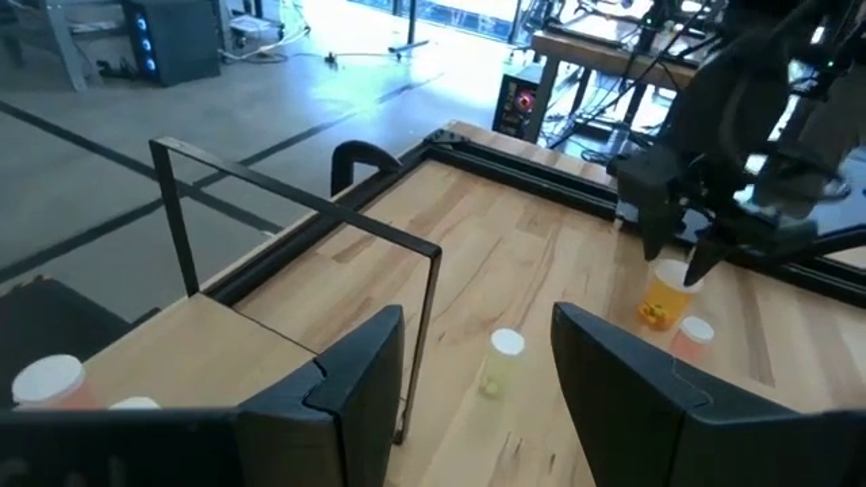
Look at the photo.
The estimated depth of the white cap at column 49, row 379 from the camera is 21.5 cm.
To bring the tool in line with the white cap at column 49, row 379, nudge it left.
To line up on the white cap at column 49, row 379, the camera view shows the gripper should go down.
